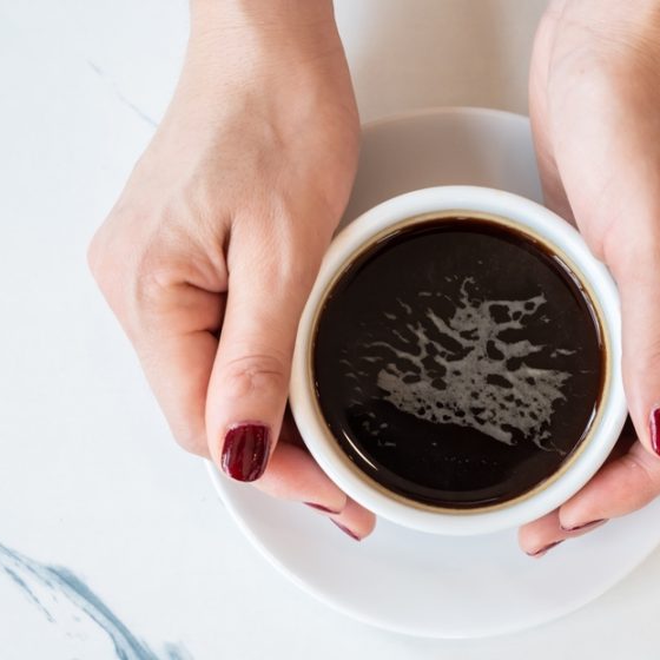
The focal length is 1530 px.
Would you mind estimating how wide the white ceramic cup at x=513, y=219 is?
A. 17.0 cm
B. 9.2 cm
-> B. 9.2 cm
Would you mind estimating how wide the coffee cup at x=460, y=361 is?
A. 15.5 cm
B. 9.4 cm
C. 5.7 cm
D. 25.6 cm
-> B. 9.4 cm
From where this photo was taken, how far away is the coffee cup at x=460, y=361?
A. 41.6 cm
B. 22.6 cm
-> A. 41.6 cm
